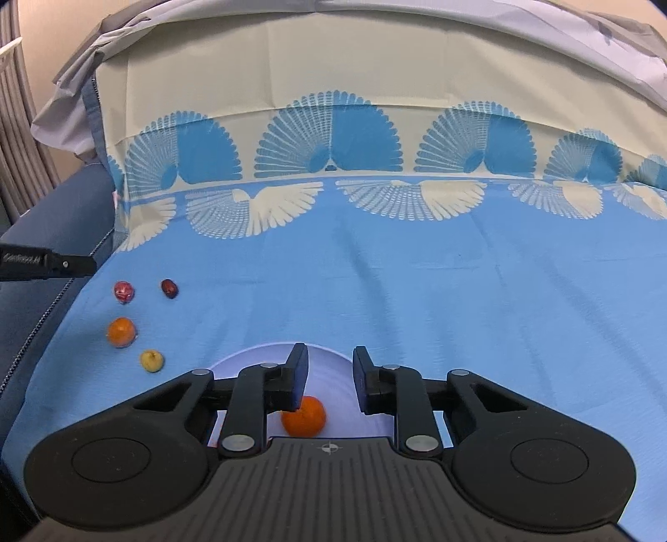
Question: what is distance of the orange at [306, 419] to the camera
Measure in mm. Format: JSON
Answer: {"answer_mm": 227}

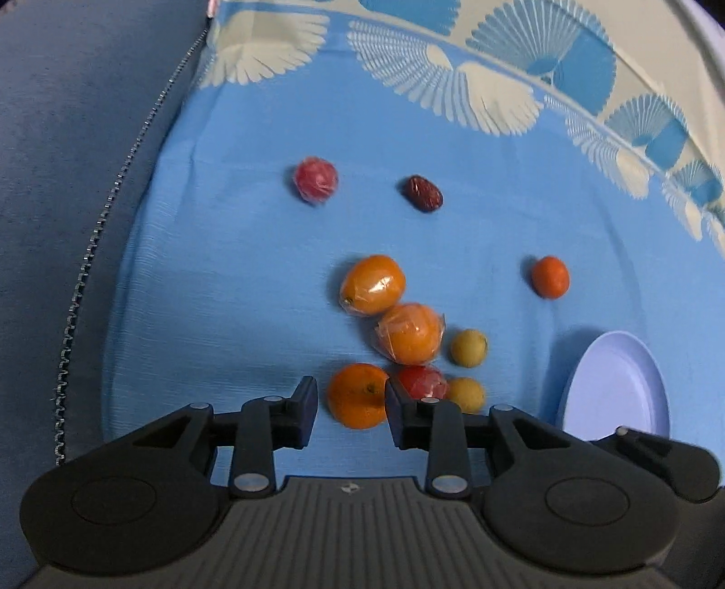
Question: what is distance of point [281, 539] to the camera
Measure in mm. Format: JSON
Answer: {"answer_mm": 45}

